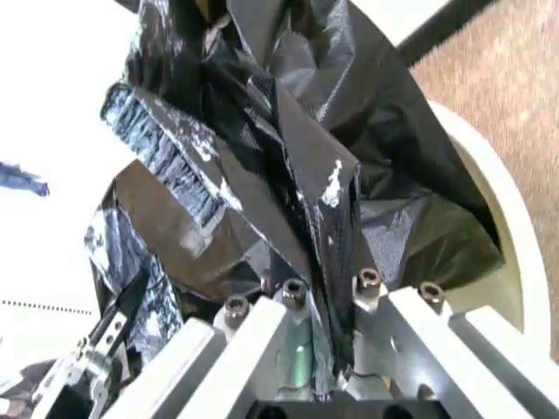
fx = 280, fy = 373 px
Based on this photo, what's the distance between pixel (81, 117) and pixel (527, 140), in centimeters?
80.8cm.
Estimate the distance between the camera and pixel (555, 214). Answer in centimeters.
35.4cm.
distance from camera to pixel (497, 176), in centimeters?
17.6cm.
how far pixel (540, 207) from pixel (555, 214)
Answer in centimeters.
1.6cm.
